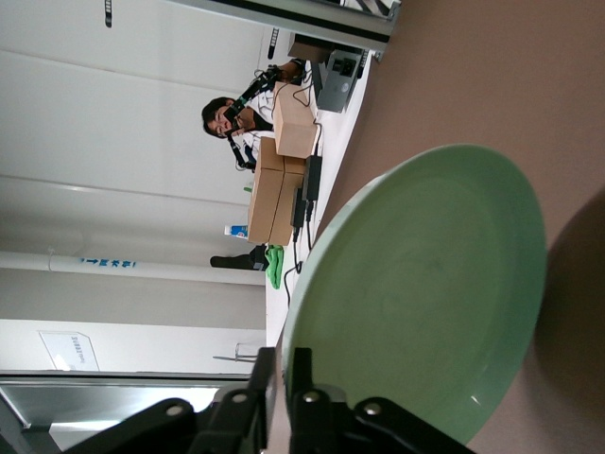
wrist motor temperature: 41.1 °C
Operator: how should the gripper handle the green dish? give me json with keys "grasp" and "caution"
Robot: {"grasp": "pinch it by the rim", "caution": "grip gently and keep it steady, since it may be breakable"}
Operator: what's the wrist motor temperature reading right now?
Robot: 41.1 °c
Operator: Quick check: how far is the green plate at (425, 294) from the spot at pixel (319, 246)?
Robot: I get 0.07 m.
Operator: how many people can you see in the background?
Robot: just one
Operator: Is the spot at pixel (218, 332) more distant from the camera than 6 m? (yes/no)
Robot: No.
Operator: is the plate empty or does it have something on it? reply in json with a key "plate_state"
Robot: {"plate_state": "empty"}
Operator: depth from camera for the green plate at (425, 294)
Robot: Roughly 0.19 m from the viewpoint.
